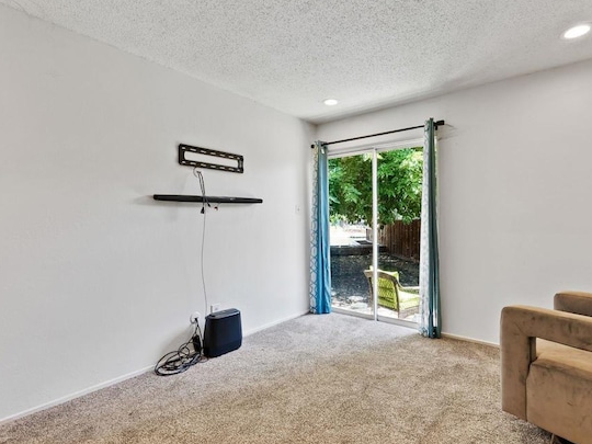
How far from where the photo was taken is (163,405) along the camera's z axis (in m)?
2.12

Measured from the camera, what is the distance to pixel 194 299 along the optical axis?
293cm

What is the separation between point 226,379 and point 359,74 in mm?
2725

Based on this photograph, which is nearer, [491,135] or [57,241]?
[57,241]

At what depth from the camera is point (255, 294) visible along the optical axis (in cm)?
349

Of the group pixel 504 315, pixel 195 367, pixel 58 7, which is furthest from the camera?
pixel 195 367

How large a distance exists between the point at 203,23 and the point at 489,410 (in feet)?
9.94

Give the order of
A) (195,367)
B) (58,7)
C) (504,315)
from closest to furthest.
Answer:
(504,315), (58,7), (195,367)

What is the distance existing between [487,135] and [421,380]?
2262mm

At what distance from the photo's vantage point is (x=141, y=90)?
2.58 m

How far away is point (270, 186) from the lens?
3.69 m

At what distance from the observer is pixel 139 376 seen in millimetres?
2521

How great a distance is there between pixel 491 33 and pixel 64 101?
2933mm

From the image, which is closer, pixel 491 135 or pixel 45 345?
pixel 45 345

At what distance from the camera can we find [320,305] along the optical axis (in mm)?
4082

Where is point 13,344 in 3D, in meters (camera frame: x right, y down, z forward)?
(-1.68, 0.73, 2.00)

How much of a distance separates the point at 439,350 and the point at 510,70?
2528 millimetres

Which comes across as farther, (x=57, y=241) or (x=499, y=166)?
(x=499, y=166)

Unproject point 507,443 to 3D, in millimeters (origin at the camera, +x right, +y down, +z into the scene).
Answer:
(1106, 1158, 1641)

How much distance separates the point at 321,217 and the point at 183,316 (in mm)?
2000

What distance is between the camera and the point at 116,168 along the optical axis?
245 cm

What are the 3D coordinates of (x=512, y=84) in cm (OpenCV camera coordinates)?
(196, -124, 280)

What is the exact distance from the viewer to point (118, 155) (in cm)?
245
